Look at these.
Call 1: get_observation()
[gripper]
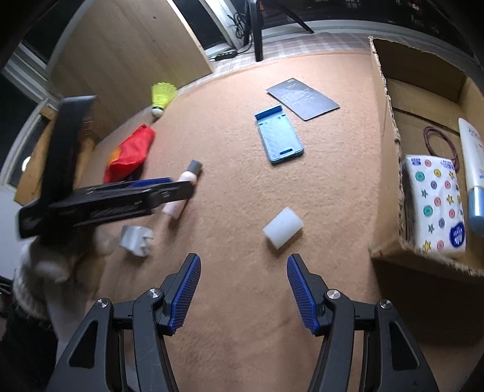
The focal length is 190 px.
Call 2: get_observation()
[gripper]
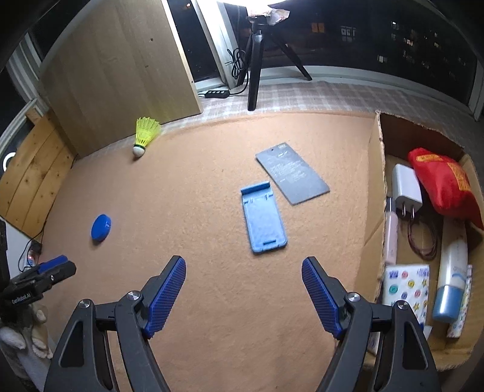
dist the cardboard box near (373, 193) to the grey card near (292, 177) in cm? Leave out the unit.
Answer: 9.8
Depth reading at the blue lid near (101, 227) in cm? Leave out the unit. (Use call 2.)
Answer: 24.8
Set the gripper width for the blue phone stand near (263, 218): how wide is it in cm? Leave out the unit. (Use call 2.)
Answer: 3.7
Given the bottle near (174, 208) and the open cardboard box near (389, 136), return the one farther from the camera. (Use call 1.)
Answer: bottle
